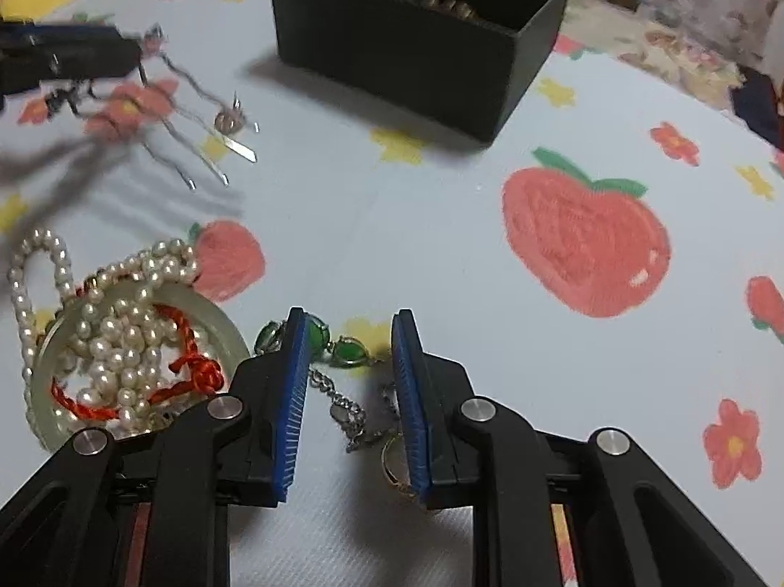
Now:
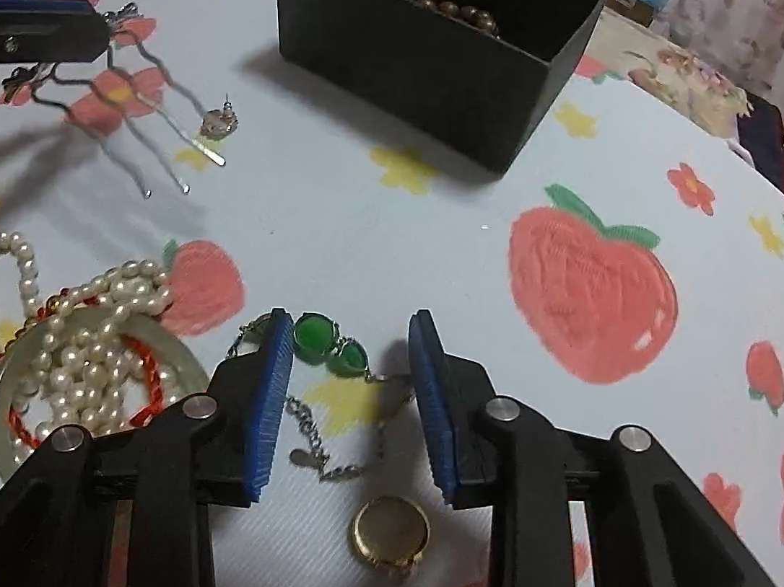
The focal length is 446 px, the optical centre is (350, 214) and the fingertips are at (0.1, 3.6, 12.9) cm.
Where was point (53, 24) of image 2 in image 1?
[86, 45]
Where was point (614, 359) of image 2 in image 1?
[612, 294]
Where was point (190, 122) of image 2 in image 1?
[211, 122]
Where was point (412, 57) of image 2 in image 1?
[398, 46]
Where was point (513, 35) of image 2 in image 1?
[488, 18]
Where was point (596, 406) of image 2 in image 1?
[599, 336]
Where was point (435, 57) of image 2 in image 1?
[418, 43]
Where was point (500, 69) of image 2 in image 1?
[478, 49]
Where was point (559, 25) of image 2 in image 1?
[533, 8]
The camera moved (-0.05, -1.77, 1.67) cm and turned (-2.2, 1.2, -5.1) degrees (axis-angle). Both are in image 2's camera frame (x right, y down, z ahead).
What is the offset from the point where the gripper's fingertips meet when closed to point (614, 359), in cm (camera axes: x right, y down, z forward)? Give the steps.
Match in image 1: (612, 294)
Lens distortion: too large to triangulate
Depth ≈ 13.0 cm
Right of the camera ≈ 9.2 cm
Down from the camera ≈ 5.1 cm
From the fingertips = (right, down, depth) - fingertips = (9.2, 5.1, 13.0) - (0.1, 3.6, 12.9) = (9.1, 1.5, 0.1) cm
Would the fingertips close on that exact spot? no
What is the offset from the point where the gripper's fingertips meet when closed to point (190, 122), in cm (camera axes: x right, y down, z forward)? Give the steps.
Match in image 1: (211, 122)
Lens distortion: small
Without the rotation = (211, 122) rotated by (2.2, -1.2, 5.1) degrees = (209, 91)
Disparity in y = 91 - 122 = -31 px
Pixels from centre = 91 - 214 = -123 px
Depth = (focal length × move down - pixels from centre × move ahead) / disparity = (446 × (-1.77) - (-123) × 1.67) / (-31) = (-789.42 - (-205.41)) / (-31) = -584.01 / (-31) = 18.8 cm
Right of the camera ≈ -7.2 cm
Down from the camera ≈ -4.1 cm
From the fingertips = (right, down, depth) - fingertips = (-7.2, -4.1, 18.8) - (0.1, 3.6, 12.9) = (-7.3, -7.7, 5.9) cm
Would the fingertips close on that exact spot? no
